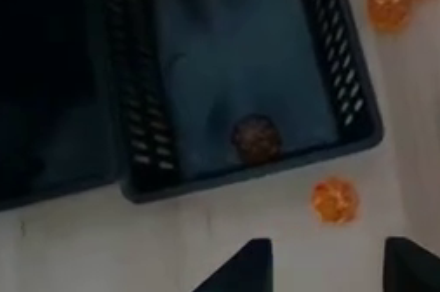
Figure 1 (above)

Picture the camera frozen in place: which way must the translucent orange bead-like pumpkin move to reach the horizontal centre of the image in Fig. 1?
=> left
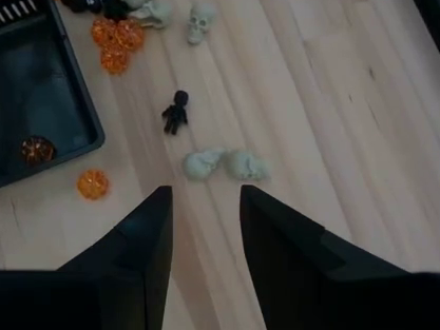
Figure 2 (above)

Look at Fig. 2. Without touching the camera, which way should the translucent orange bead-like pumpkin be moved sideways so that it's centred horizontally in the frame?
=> right
